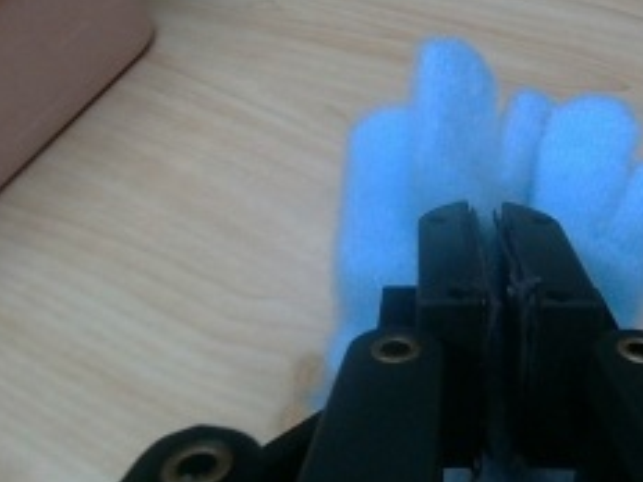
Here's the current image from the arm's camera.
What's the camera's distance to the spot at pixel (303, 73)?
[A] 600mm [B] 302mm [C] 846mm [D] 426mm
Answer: [B] 302mm
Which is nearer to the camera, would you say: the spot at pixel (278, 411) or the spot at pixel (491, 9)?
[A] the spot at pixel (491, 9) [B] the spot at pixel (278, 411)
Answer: [B] the spot at pixel (278, 411)
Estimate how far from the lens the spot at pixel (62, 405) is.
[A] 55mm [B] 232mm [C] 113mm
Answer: [B] 232mm
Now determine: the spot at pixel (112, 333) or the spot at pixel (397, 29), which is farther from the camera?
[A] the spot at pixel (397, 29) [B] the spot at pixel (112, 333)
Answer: [A] the spot at pixel (397, 29)
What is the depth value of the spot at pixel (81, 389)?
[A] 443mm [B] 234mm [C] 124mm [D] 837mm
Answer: [B] 234mm
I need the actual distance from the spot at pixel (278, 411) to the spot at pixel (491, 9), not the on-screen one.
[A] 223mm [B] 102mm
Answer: [A] 223mm
